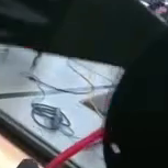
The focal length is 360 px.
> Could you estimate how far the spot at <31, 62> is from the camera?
Close to 385.6 centimetres.
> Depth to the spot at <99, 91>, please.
Close to 398.7 centimetres.
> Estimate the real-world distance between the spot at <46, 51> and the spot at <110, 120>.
Just about 3.1 centimetres.
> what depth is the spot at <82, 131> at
Roughly 272.8 centimetres from the viewpoint.
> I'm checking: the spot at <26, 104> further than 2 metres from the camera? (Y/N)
Y
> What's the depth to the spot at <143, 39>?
11.2 centimetres or so.
